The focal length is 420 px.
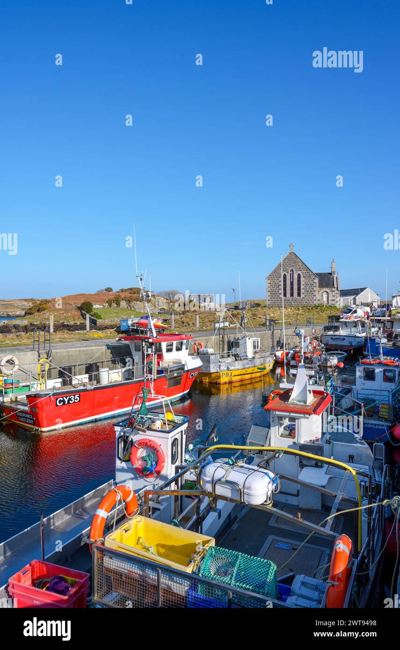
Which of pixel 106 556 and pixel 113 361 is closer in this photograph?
pixel 106 556

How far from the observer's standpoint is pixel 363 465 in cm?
1094

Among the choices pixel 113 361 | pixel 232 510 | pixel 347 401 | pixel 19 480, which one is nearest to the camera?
pixel 232 510

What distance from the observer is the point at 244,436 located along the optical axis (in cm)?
1984

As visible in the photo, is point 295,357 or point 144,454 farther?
point 295,357

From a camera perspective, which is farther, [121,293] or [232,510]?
[121,293]

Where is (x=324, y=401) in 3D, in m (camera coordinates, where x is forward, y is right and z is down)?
(11.36, 3.36, 2.06)

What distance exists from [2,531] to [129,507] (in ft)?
23.1

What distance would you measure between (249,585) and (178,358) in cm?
2305

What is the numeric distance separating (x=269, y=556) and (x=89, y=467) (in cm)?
1055

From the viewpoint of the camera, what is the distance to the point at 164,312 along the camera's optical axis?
62.5 m

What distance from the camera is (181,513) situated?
8734 millimetres

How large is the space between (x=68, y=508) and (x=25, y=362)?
19.7m

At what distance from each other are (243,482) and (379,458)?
7.69 metres

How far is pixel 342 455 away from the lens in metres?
11.7

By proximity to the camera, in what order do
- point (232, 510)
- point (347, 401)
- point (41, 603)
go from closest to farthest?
point (41, 603) < point (232, 510) < point (347, 401)

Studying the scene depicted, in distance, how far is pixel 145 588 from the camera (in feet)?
18.0

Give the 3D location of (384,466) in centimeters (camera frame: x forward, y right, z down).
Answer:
(939, 412, 315)

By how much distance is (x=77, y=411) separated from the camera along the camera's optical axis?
72.5ft

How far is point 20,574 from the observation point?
20.9 ft

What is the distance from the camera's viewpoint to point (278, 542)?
834 centimetres

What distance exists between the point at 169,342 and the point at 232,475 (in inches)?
817

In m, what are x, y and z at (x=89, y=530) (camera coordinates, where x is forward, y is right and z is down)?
(8.52, -2.23, 4.17)
